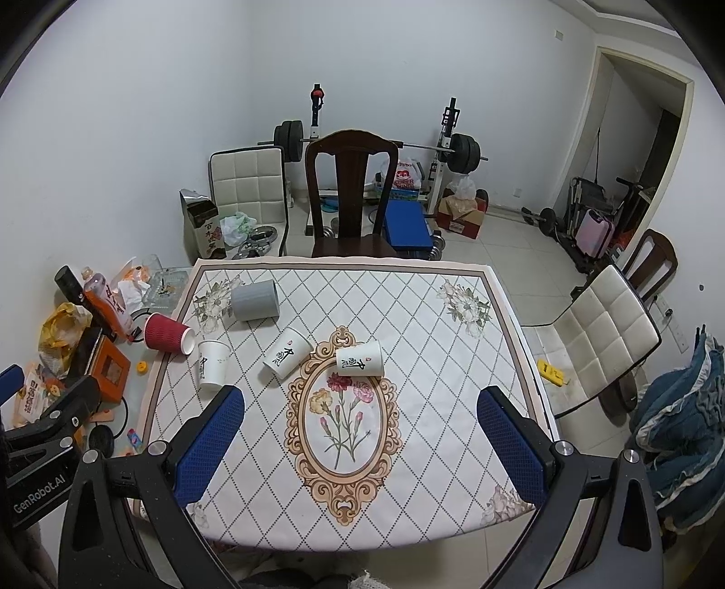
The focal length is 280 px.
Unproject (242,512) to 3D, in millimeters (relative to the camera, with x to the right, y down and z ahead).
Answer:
(-207, 360, 362)

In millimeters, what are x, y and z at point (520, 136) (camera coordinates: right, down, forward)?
(1500, -1611, 1936)

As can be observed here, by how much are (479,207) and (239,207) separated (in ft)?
6.043

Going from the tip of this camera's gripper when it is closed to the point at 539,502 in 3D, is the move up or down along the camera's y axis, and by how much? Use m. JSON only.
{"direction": "down", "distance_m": 0.023}

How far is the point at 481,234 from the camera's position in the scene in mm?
2318

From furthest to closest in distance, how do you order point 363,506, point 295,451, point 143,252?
1. point 143,252
2. point 295,451
3. point 363,506

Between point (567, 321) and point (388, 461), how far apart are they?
1.037 meters

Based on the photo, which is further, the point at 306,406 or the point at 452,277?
the point at 452,277

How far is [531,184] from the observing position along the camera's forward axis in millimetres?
2353

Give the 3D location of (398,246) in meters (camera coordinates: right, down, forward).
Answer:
(0.239, -0.380, 1.700)

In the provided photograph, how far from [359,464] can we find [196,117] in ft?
4.916

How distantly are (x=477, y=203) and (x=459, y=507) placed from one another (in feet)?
7.452

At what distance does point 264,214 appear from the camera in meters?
1.384

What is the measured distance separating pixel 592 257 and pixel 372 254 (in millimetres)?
2369

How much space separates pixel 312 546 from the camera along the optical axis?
1.106 ft

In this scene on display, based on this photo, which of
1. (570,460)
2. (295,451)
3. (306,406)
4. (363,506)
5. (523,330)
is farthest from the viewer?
(523,330)

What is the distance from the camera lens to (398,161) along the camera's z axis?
6.527 ft

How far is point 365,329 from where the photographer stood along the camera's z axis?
0.643 meters

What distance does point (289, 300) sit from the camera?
0.682 metres

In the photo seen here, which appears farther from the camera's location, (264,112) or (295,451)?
(264,112)

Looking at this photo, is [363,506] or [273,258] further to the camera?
[273,258]

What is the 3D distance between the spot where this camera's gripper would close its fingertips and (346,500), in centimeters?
40.3

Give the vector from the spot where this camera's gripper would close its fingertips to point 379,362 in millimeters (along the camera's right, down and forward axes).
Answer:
(35, 66, 390)

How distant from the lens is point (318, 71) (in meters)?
1.506

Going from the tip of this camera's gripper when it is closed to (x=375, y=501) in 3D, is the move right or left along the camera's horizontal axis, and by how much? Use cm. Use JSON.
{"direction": "right", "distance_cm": 2.5}

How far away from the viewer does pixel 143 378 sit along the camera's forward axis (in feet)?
1.651

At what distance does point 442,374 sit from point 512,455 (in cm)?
52.1
